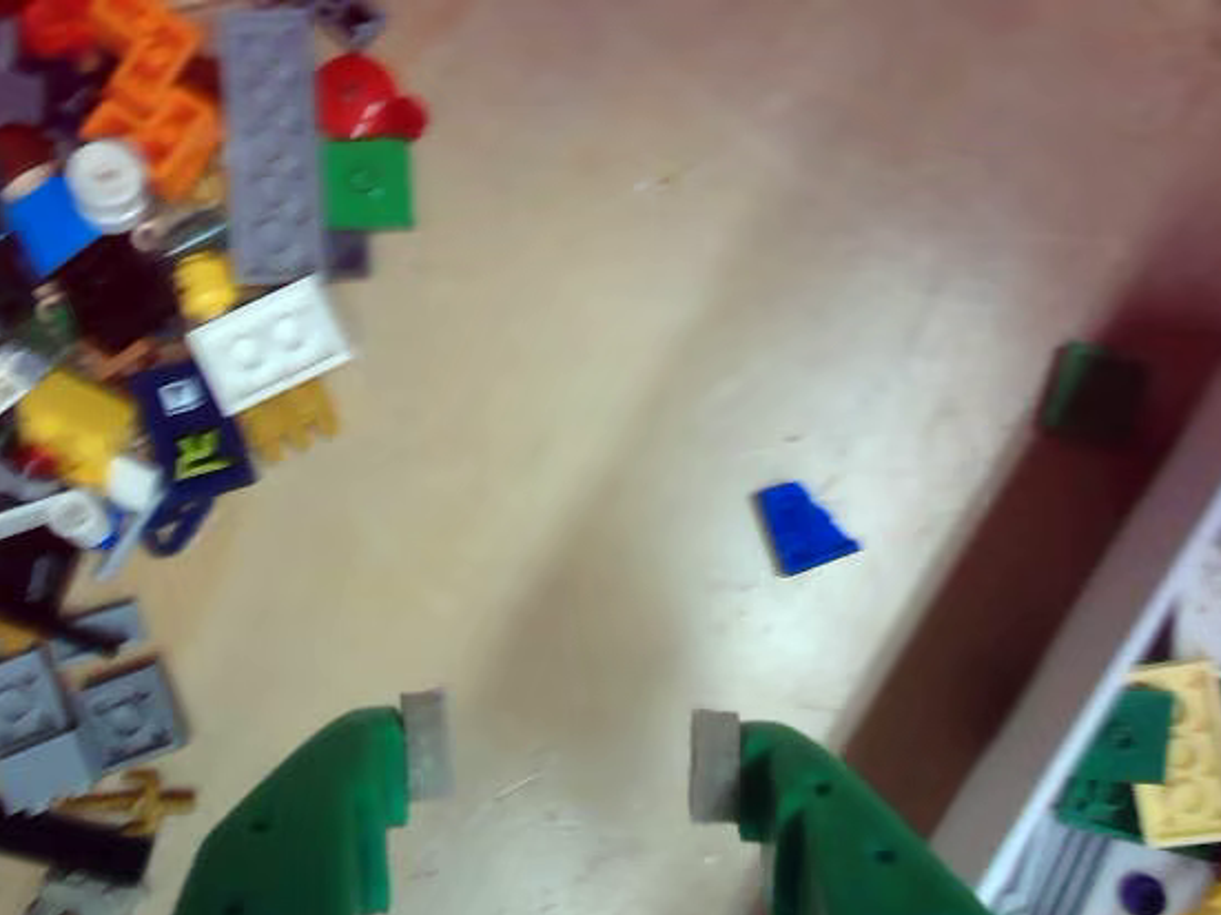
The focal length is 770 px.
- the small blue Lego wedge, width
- 2.0 centimetres
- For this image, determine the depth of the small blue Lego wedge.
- 21.5 centimetres
